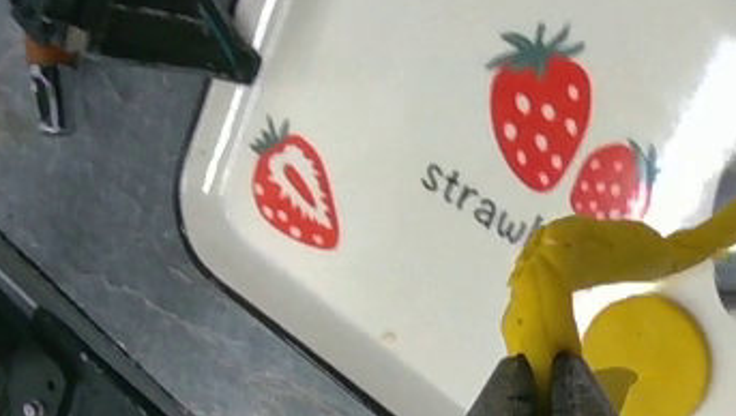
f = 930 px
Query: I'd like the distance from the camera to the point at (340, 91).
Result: The range from the camera to the point at (340, 91) is 433 mm.
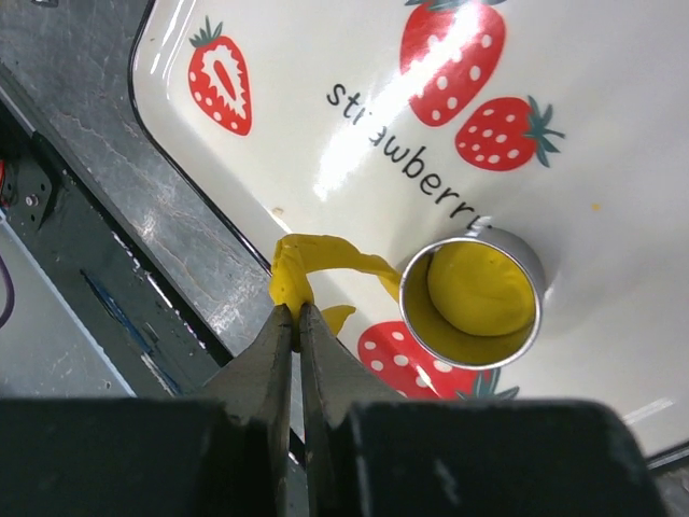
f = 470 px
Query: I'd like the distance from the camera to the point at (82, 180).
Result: The range from the camera to the point at (82, 180) is 374 mm.
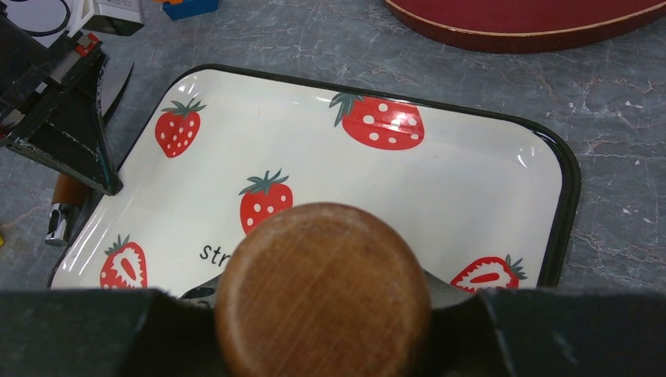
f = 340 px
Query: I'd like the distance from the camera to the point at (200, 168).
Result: The range from the camera to the point at (200, 168) is 304 mm.
